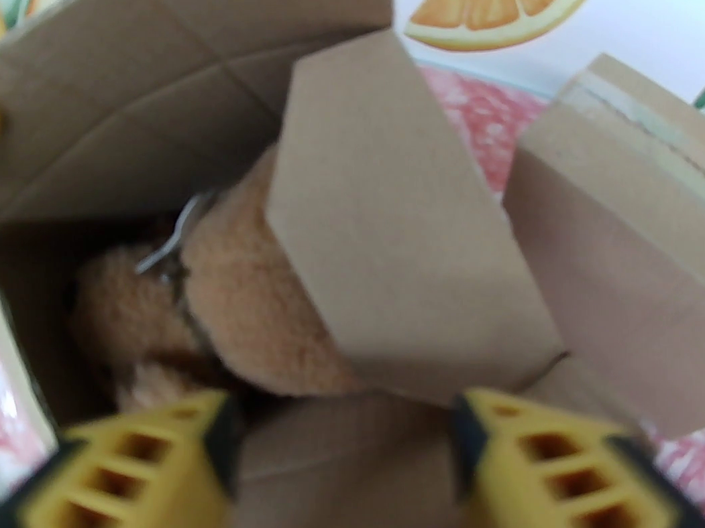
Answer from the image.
Does steering the gripper right carry it away from the box at (147,89)?
(A) No
(B) Yes
Answer:
(B) Yes
In the image, is the box at (147,89) up or down from the plush toy at (225,317)?
(A) up
(B) down
Answer:
(A) up
Which sideways move, left or right, gets the gripper away from the plush toy at (225,317)?
(A) right
(B) left
Answer:
(A) right
